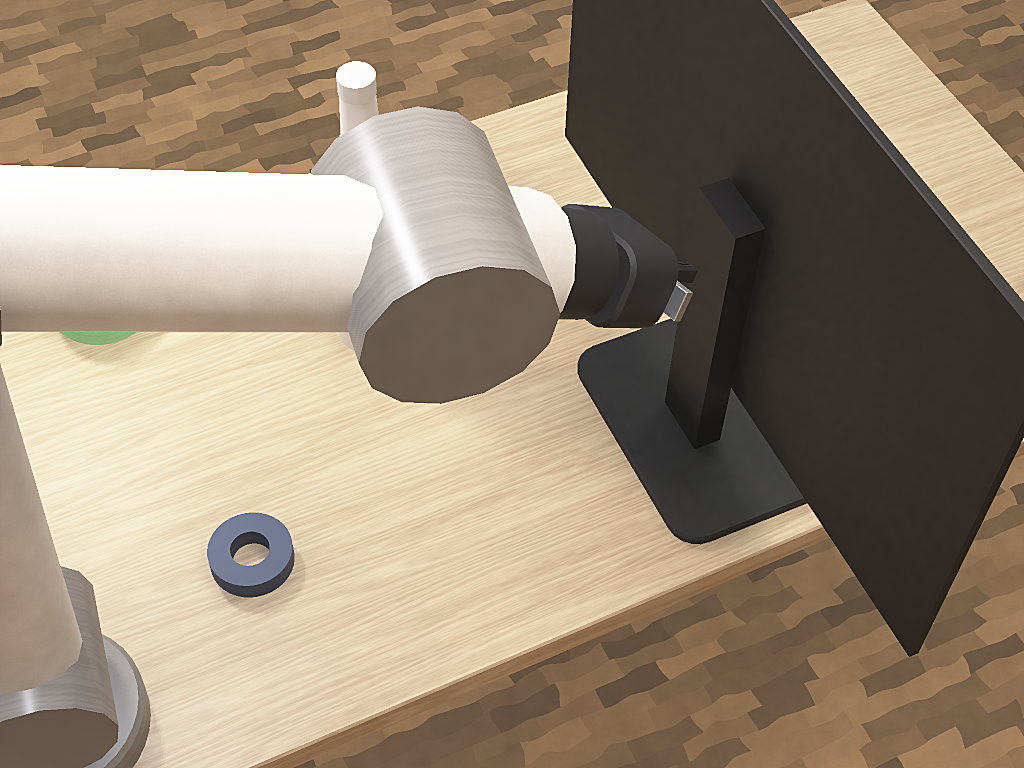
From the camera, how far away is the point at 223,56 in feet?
8.817

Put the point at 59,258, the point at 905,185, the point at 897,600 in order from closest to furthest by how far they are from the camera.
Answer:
the point at 59,258 → the point at 905,185 → the point at 897,600

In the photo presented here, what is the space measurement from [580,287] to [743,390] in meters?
0.424

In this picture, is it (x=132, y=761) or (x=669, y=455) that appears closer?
(x=132, y=761)

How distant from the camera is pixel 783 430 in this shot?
1230 mm

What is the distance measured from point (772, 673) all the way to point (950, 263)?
1.175 metres

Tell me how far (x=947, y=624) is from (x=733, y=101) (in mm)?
1148

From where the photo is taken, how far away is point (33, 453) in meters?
1.347

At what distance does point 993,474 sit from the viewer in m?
0.962

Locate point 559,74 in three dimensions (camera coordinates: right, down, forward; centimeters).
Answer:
(8.1, -52.6, 267.4)

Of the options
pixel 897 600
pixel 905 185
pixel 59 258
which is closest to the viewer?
pixel 59 258

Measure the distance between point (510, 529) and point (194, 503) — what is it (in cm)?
26.6

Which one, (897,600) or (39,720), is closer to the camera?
(39,720)

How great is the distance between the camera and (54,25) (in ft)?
8.947

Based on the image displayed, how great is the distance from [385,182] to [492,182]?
0.058m

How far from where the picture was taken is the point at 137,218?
765mm

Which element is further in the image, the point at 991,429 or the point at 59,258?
the point at 991,429

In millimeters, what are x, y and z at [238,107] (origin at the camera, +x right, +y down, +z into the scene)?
(-454, -459, 2614)

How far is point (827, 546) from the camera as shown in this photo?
2.129 metres

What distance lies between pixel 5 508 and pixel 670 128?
1.967 feet

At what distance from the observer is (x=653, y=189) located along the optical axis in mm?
1314

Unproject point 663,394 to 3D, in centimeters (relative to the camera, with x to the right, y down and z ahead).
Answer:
(13.3, 0.9, 138.3)

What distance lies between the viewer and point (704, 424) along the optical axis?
52.08 inches
